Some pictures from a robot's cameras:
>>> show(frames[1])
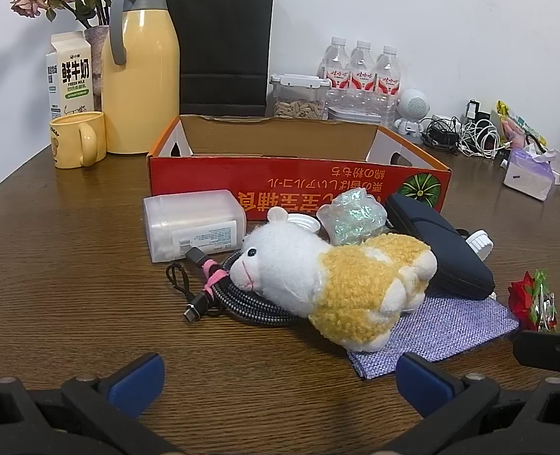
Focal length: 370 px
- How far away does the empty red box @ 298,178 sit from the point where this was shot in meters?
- I'd estimate 0.364 metres.
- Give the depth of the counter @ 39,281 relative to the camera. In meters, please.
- About 0.266 metres from the camera.
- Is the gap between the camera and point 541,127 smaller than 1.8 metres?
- yes
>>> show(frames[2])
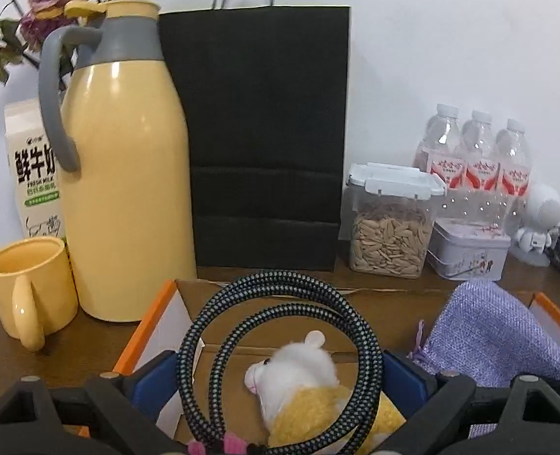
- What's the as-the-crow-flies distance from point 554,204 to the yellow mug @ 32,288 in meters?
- 0.714 metres
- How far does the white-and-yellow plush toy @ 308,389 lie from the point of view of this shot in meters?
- I'd say 0.194 metres.
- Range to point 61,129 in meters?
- Roughly 0.248 metres from the viewpoint.
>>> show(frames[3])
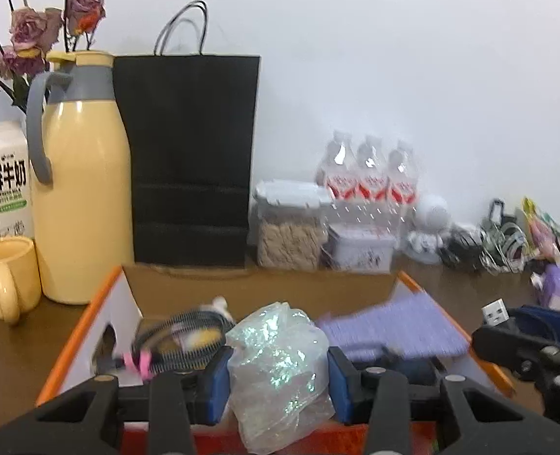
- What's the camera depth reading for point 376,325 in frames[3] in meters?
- It's 0.322 metres away.
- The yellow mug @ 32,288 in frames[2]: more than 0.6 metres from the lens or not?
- no
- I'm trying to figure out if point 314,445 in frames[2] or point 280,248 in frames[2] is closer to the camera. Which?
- Going with point 314,445 in frames[2].
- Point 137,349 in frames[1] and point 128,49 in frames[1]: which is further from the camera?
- Point 128,49 in frames[1].
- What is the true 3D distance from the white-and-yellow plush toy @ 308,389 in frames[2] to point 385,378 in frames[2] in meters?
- 0.084 metres or so.
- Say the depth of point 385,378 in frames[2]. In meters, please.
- It's 0.123 metres away.
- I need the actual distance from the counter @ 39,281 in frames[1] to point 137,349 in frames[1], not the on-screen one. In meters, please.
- Estimated: 0.132 metres.
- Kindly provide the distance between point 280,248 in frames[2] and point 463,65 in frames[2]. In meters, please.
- That's roughly 0.399 metres.
